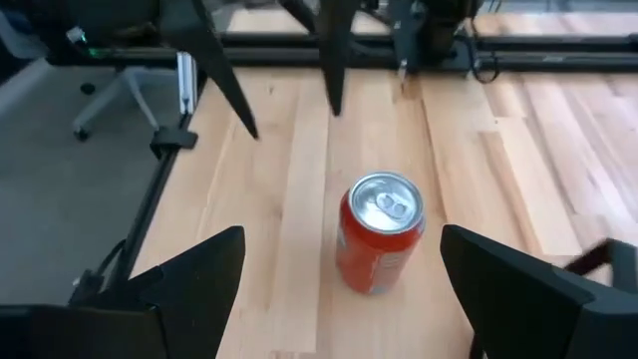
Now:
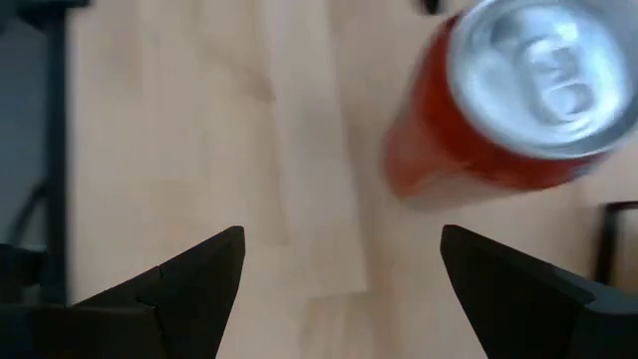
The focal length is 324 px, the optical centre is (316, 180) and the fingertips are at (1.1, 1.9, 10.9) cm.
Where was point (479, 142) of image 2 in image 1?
[370, 233]
